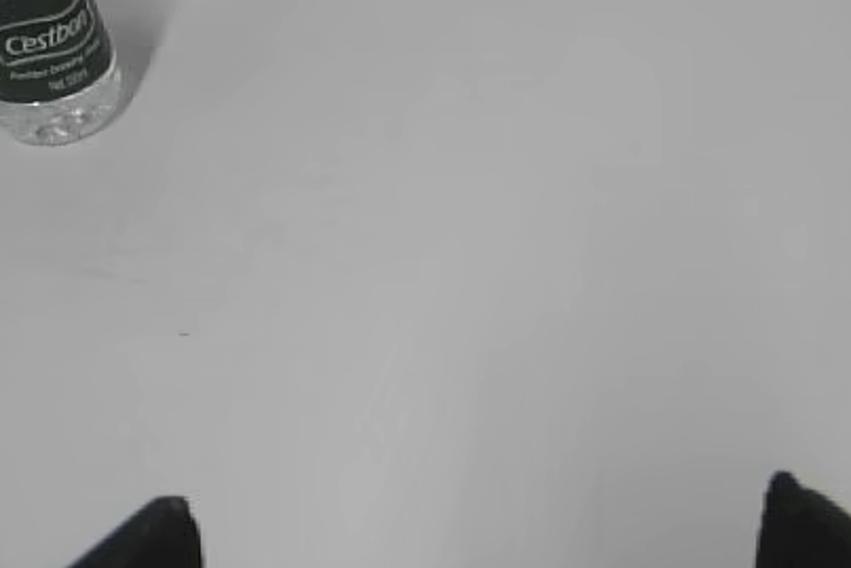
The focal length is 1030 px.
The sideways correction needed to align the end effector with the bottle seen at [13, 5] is 17.2 centimetres to the left.
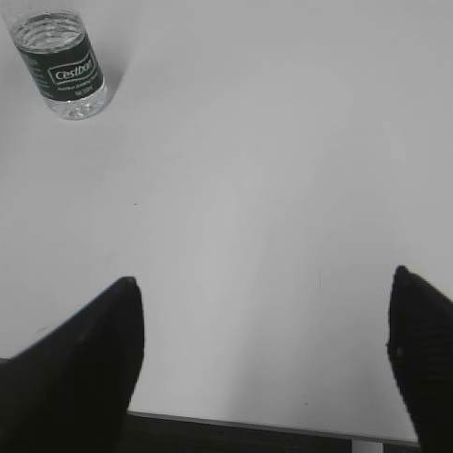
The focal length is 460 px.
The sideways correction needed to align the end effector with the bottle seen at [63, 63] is 16.9 centimetres to the left.
